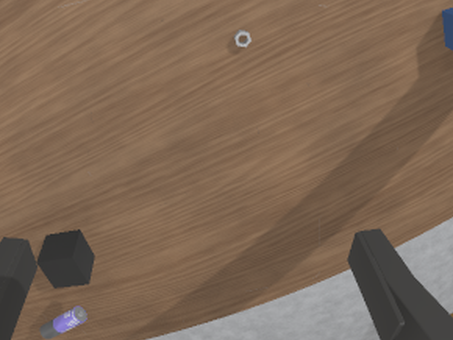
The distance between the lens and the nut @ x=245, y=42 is 24.2 cm.
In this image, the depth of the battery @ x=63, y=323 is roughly 37.1 cm.
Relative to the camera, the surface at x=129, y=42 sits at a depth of 23.7 cm.
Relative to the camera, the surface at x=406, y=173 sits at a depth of 32.8 cm.
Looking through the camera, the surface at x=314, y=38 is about 25.0 cm away.
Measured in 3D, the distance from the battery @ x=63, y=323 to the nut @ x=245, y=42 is 33.1 cm.
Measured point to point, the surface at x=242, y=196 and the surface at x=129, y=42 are 15.1 cm apart.
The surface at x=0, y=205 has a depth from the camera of 29.8 cm.
